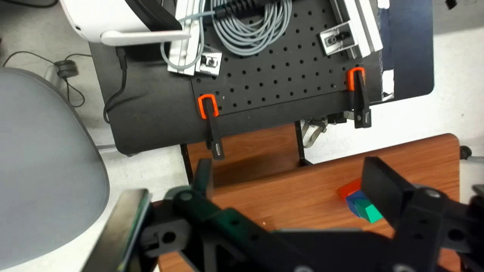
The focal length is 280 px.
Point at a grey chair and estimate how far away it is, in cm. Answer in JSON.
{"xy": [48, 162], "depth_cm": 66.2}
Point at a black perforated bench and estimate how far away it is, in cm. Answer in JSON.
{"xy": [264, 83], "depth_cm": 47.8}
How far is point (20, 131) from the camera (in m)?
0.636
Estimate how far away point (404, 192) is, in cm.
12.4
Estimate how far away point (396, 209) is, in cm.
12.7
